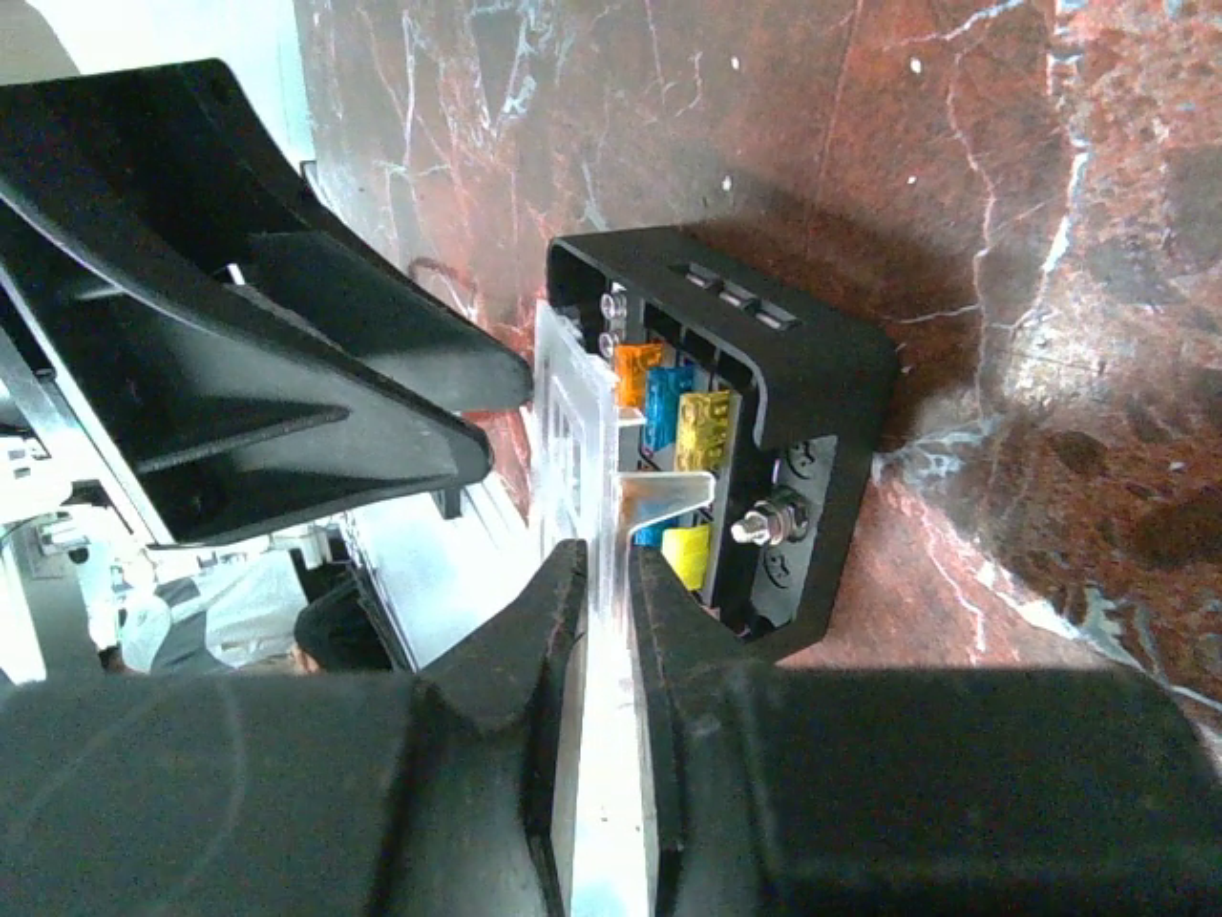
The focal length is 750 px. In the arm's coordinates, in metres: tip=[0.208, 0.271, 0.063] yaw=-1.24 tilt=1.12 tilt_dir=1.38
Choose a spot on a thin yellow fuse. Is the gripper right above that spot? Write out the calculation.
Thin yellow fuse: at (701, 438)
Spot straight below the gripper: (706, 521)
Gap right in the picture ≈ 0.000 m
Gap up in the picture ≈ 0.020 m
Picture right, in the arm's axes = (cos(yaw), sin(yaw)) = (cos(-1.24), sin(-1.24)) = (0.325, -0.946)
Picture up, in the arm's axes = (-sin(yaw), cos(yaw)) = (0.946, 0.325)
Move = gap right * picture right + gap up * picture up = 0.000 * (0.325, -0.946) + 0.020 * (0.946, 0.325) = (0.019, 0.007) m
Target = tip + move = (0.208, 0.271) + (0.019, 0.007) = (0.227, 0.278) m
Length of the move = sqrt(0.019^2 + 0.007^2) = 0.02025 m
Lined up (within 0.02 m)? 0.02025 >= 0.02, so no
